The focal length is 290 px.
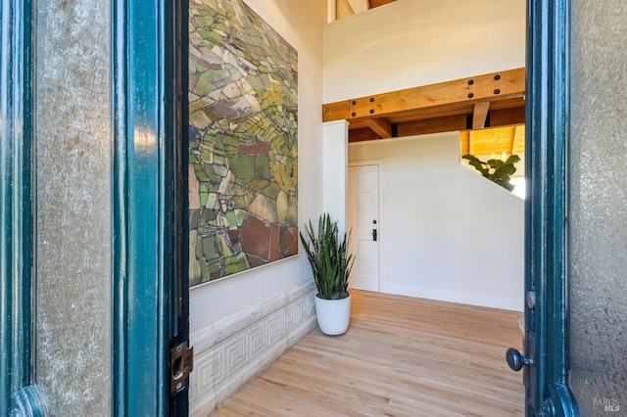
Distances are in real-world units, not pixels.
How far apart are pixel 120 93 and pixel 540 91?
78 centimetres

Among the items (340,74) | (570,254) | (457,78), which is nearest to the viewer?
(570,254)

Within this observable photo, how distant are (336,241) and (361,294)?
1665 mm

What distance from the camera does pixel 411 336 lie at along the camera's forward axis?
116 inches

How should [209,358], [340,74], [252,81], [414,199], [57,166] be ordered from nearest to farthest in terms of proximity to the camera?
[57,166], [209,358], [252,81], [340,74], [414,199]

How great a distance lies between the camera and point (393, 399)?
6.50 feet

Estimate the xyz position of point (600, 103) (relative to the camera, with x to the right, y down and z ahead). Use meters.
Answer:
(0.41, -0.15, 0.41)

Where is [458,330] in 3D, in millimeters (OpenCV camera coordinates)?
(1552, 1301, 3084)

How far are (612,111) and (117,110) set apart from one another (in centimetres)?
75

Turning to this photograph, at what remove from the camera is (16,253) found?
2.02ft

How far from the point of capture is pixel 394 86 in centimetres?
301

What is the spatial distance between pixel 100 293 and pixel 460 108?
3.73 metres

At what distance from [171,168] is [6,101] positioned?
18.9 inches

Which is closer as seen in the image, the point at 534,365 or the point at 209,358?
the point at 534,365

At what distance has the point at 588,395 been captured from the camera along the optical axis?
43 centimetres

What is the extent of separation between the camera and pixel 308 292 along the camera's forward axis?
10.0ft

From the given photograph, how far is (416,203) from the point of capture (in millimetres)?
4227

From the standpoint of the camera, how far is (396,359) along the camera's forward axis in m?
2.50

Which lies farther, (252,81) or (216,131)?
(252,81)

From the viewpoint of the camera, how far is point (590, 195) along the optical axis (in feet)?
1.40

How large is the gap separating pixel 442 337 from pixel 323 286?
131cm

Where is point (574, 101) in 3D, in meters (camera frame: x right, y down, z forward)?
(0.43, -0.18, 0.47)
